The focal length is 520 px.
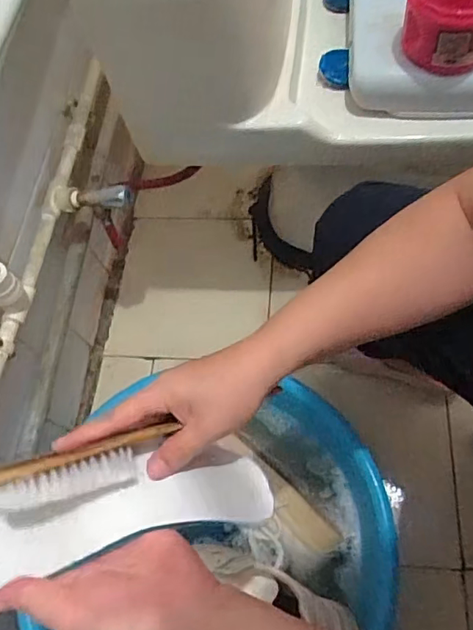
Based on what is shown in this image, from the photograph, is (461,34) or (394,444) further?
(394,444)

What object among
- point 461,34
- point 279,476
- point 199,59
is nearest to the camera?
point 461,34

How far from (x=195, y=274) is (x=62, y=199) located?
41.6 cm

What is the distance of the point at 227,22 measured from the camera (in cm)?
51.8

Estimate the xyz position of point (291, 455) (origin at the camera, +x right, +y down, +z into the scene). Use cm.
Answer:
(8.1, 20.2, 77.4)

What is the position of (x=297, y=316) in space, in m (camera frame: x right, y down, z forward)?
(0.045, 0.000, 0.384)

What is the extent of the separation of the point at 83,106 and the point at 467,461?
834 mm

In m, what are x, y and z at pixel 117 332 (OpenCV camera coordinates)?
(-0.216, 0.029, 0.974)

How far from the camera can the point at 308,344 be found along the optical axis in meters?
0.38

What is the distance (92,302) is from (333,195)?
50.3 cm

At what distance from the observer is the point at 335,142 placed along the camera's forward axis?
60.3 cm

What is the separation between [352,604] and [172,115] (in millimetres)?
633

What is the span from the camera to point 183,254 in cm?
111.5

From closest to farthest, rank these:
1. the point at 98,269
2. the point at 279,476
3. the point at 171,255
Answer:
the point at 279,476, the point at 98,269, the point at 171,255

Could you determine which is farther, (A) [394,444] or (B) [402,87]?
(A) [394,444]

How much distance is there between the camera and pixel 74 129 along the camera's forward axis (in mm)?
791

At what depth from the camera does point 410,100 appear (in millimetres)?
575

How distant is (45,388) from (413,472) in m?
0.56

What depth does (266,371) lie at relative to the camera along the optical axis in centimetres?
37.3

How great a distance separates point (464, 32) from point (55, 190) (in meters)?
0.56

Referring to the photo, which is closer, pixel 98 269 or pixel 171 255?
pixel 98 269

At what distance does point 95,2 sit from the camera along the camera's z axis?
468mm

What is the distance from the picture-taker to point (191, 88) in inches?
23.57
